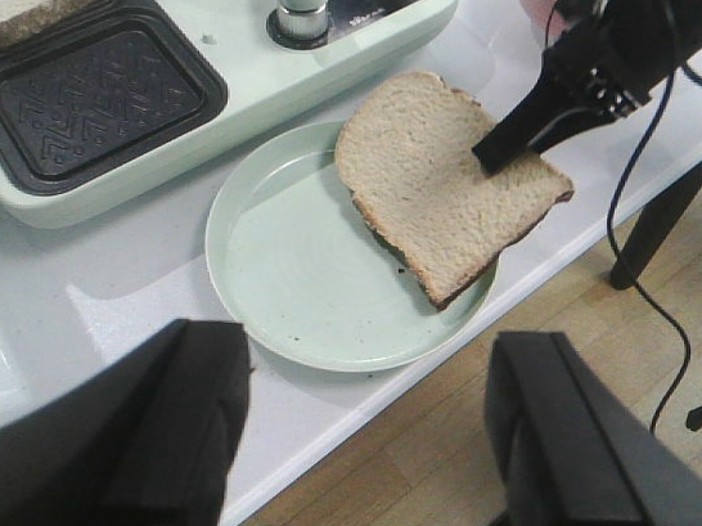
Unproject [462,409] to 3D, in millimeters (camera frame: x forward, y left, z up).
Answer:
(1148, -200, -263)

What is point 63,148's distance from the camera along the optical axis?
1.257ft

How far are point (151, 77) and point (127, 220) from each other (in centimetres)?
9.5

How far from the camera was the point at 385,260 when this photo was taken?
0.404 metres

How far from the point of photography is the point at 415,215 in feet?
1.285

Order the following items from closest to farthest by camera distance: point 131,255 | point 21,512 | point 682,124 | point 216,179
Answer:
point 21,512, point 131,255, point 216,179, point 682,124

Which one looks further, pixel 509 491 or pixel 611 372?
pixel 611 372

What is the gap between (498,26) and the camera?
52.3 cm

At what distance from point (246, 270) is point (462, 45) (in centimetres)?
26.6

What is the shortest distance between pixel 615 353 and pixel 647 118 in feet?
2.749

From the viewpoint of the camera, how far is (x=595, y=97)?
32.5 centimetres

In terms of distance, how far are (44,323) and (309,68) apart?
227 millimetres

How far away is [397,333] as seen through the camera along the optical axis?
0.381m

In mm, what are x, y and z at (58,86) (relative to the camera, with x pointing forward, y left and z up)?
(407, 187, 113)

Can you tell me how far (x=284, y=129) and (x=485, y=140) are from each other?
0.158 m

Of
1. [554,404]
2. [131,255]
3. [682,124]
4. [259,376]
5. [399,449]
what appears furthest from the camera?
[399,449]

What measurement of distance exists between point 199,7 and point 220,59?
0.179 feet

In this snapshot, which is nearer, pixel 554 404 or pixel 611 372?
pixel 554 404

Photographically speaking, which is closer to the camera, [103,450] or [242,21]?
[103,450]

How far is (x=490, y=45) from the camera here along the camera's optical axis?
0.511 m

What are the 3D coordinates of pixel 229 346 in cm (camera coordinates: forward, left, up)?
(10.7, 2.0, -1.4)

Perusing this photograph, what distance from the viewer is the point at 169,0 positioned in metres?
0.441

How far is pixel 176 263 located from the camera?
409 millimetres
